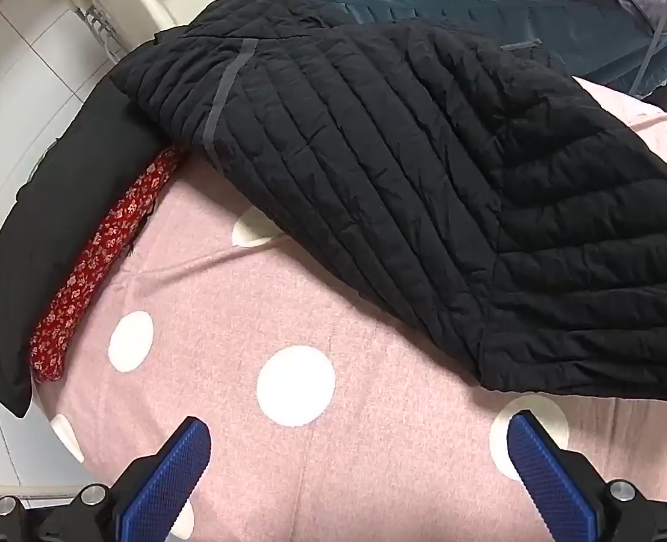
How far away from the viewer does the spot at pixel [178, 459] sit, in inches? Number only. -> 3.4
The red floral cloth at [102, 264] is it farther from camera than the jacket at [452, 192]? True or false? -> True.
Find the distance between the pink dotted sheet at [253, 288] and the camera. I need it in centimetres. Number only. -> 51.0
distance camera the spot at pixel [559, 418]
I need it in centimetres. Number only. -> 35.1
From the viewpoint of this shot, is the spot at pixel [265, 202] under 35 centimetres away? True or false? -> False.
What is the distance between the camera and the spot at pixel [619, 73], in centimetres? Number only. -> 69.1
